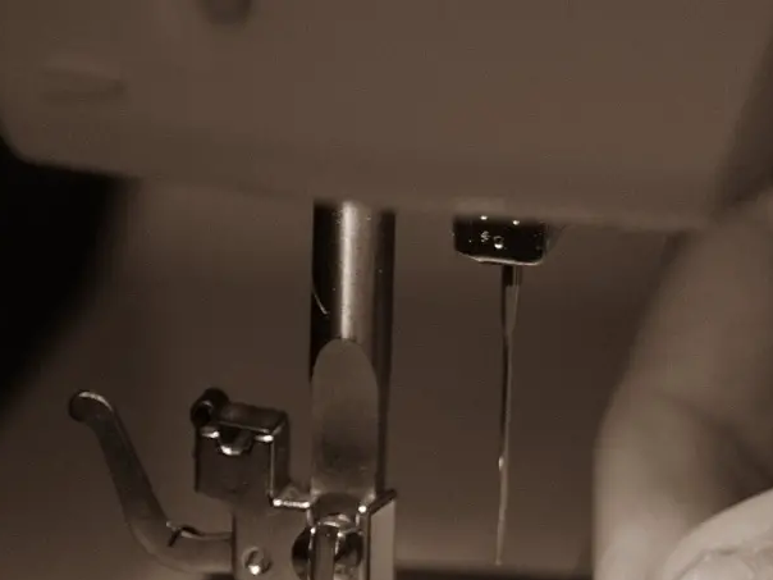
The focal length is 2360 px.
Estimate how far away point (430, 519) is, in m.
0.269
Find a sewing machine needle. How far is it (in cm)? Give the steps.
Location: (504, 398)
Edges: (499, 563), (511, 266)
Size in the image = √((511 − 499)² + (563 − 266)²) = 297 px
Physical size ≈ 2.8 cm
Distance from the camera = focal length × physical size ÷ size in the image = 2360 × 2.8 ÷ 297 = 22.2 cm
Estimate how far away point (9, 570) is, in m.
0.243
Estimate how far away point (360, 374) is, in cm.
21.8
